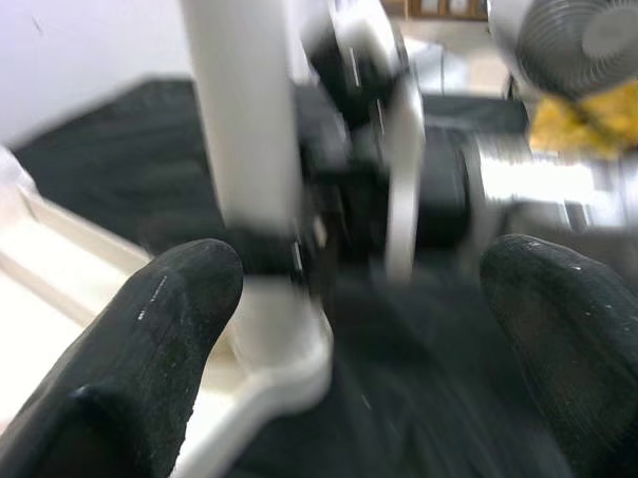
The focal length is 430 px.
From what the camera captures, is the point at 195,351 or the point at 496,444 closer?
the point at 195,351

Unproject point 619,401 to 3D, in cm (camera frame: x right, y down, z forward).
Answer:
(4.3, 2.3, 6.1)

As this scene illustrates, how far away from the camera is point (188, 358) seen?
0.073m

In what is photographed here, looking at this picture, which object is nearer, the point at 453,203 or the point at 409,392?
the point at 453,203

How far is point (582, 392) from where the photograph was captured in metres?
0.069

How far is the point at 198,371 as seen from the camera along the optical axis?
0.079 metres

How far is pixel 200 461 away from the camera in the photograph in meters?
0.224

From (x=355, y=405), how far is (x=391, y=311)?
7.7cm

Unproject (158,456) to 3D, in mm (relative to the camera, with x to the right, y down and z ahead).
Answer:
(-24, 33, 65)

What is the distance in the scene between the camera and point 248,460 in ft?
0.795

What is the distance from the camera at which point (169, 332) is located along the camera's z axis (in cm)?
6.8

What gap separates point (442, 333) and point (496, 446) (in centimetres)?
7.8

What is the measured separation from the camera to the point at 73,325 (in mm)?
312

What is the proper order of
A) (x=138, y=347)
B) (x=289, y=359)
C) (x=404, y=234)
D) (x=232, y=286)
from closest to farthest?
(x=138, y=347), (x=232, y=286), (x=404, y=234), (x=289, y=359)

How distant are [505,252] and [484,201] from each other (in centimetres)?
8.7

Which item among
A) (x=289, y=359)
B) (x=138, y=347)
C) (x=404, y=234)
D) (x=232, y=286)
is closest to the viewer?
(x=138, y=347)

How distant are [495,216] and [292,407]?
0.166 meters

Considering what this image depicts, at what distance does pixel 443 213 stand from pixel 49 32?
639 millimetres

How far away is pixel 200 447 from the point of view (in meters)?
0.225

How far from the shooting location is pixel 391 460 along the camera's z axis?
232mm

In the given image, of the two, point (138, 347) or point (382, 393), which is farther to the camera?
point (382, 393)

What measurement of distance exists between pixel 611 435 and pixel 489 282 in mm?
41

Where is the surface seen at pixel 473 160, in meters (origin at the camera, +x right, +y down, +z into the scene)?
(0.065, -0.033, 0.176)
